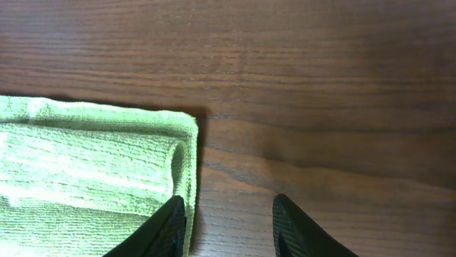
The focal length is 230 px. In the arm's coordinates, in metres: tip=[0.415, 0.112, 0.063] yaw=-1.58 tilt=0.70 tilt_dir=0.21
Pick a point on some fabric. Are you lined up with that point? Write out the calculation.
Fabric: at (98, 160)
Spot straight below the gripper: (244, 202)
Offset right in the image: about -0.102 m
Offset up in the image: about 0.028 m
Image right, in the arm's axes = (cos(yaw), sin(yaw)) = (cos(-1.58), sin(-1.58)) = (-0.009, -1.000)
Image up, in the arm's axes = (-sin(yaw), cos(yaw)) = (1.000, -0.009)
Move = offset right * image right + offset up * image up = -0.102 * (-0.009, -1.000) + 0.028 * (1.000, -0.009) = (0.029, 0.102) m
Target = tip + move = (0.415, 0.112) + (0.029, 0.102) = (0.444, 0.214) m
Length of the move = sqrt(0.029^2 + 0.102^2) = 0.106 m
Lined up (within 0.02 m)? 0.106 >= 0.02, so no
